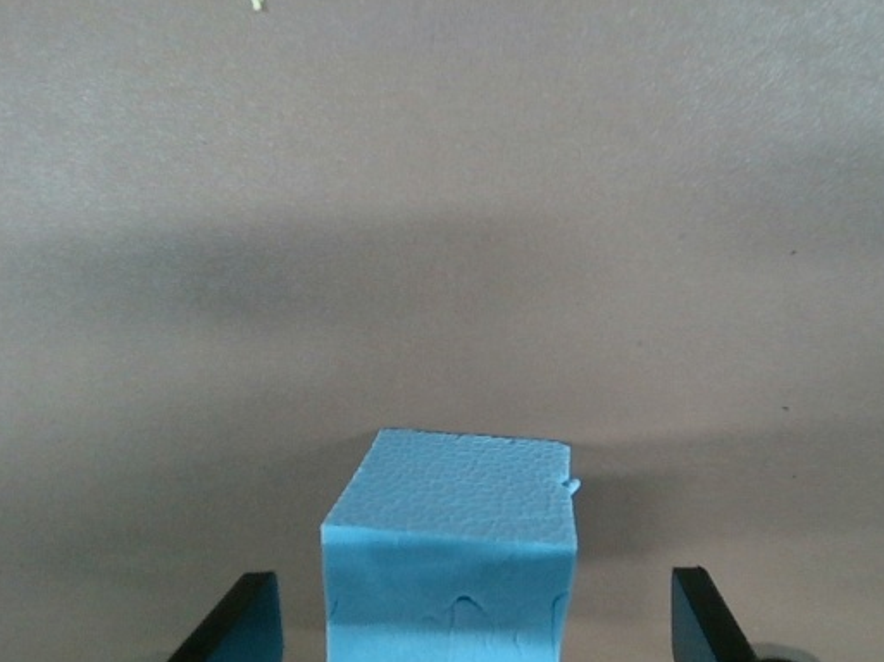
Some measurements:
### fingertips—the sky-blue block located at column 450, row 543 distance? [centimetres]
2.5 cm

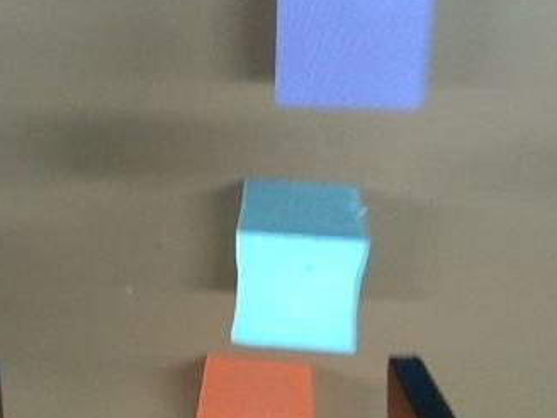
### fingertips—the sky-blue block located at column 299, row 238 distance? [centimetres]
14.4 cm

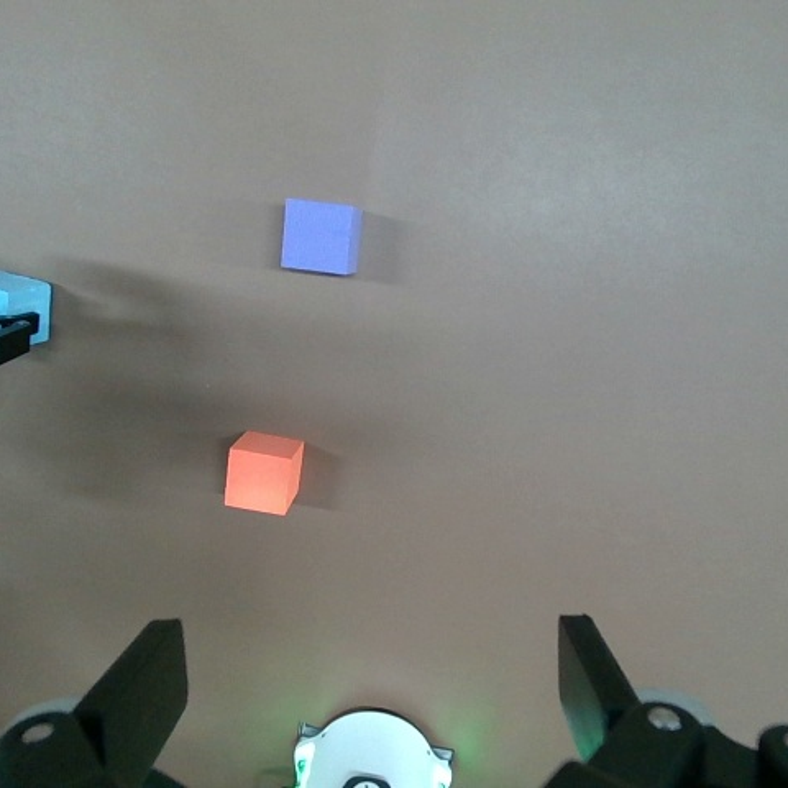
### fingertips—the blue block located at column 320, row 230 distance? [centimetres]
44.6 cm

